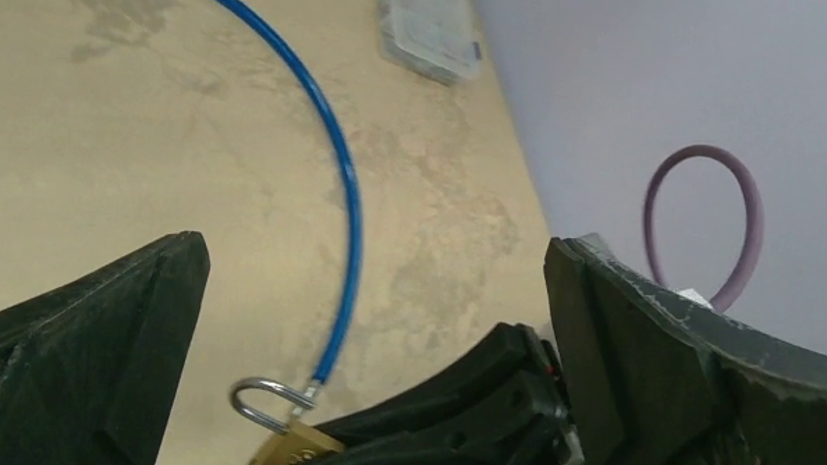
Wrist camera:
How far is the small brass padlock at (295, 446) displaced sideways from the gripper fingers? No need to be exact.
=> 42 mm to the left
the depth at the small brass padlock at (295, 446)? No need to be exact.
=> 269 mm
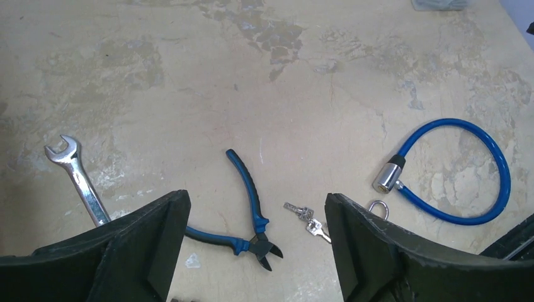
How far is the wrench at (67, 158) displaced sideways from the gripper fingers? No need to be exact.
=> 227 mm to the left
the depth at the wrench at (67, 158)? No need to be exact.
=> 309 mm
